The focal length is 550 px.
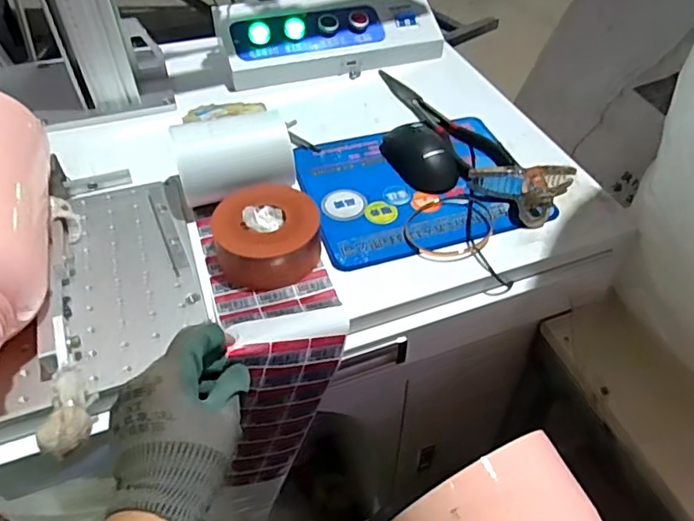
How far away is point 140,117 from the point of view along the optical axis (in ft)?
2.27

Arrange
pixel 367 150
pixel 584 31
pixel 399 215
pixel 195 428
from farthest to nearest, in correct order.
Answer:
pixel 584 31 → pixel 367 150 → pixel 399 215 → pixel 195 428

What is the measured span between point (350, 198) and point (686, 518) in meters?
0.43

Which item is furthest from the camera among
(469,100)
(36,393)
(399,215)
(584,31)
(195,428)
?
(584,31)

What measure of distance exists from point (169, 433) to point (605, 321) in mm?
456

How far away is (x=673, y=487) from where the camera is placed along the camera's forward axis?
1.610 feet

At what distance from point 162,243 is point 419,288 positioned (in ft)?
0.81

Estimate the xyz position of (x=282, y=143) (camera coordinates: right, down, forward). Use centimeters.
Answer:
(-6.5, -12.0, 56.2)

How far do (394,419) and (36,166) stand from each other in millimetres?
461

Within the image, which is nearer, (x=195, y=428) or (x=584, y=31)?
(x=195, y=428)

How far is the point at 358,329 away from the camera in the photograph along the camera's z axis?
0.49 m

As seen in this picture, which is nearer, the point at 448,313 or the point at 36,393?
the point at 36,393

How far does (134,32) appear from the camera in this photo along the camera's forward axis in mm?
697

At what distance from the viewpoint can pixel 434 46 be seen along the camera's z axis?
2.581ft

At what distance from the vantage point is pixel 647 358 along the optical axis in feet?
1.83

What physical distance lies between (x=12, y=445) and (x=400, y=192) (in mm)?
409

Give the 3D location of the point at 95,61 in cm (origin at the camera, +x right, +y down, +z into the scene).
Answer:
(-29.1, -23.1, 64.9)

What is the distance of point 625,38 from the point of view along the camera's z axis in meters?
0.82

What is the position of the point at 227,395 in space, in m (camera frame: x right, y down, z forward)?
(-0.086, 0.098, 0.407)

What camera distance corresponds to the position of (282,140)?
562 mm

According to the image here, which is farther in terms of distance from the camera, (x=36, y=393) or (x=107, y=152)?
(x=107, y=152)

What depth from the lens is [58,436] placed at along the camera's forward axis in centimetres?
39.0
